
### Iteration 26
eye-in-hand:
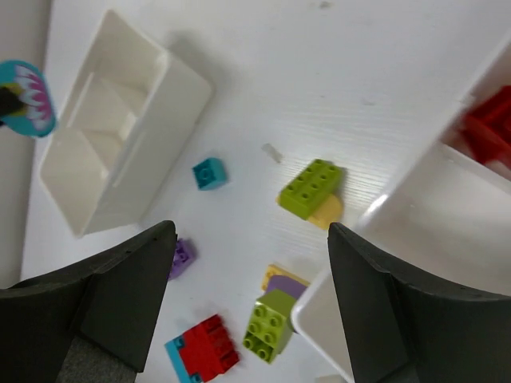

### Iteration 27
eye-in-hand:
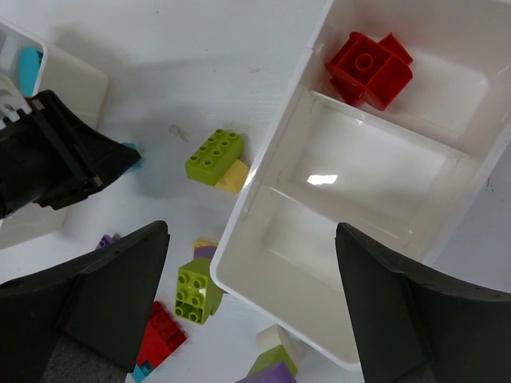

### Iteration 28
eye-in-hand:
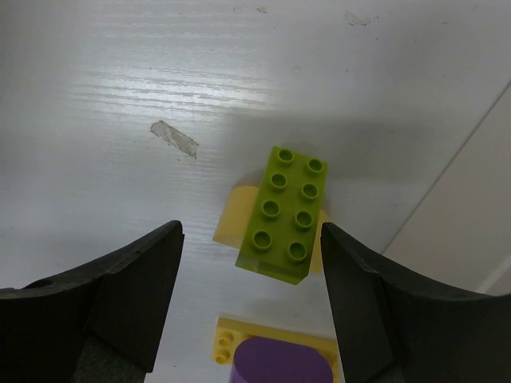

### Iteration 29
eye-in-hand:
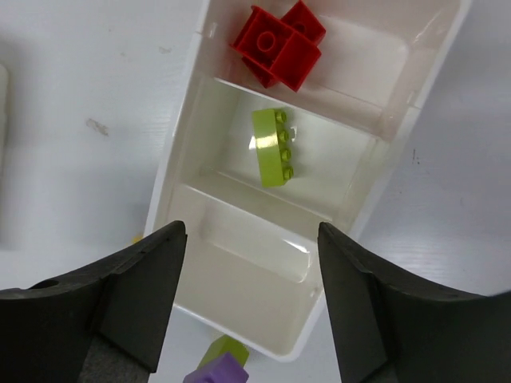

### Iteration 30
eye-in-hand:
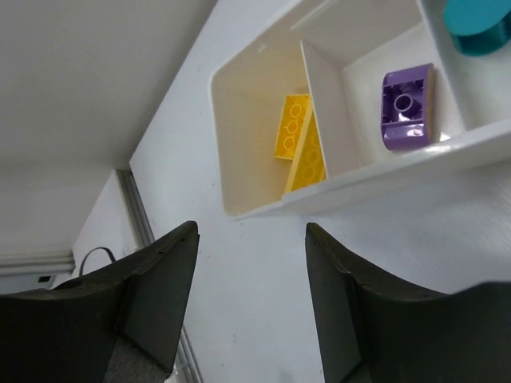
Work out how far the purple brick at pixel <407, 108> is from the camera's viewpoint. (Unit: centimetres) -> About 22.6 cm.
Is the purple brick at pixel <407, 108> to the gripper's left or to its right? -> Right.
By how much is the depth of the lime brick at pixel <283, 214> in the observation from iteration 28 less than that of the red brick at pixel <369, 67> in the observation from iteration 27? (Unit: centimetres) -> 8.8 cm.
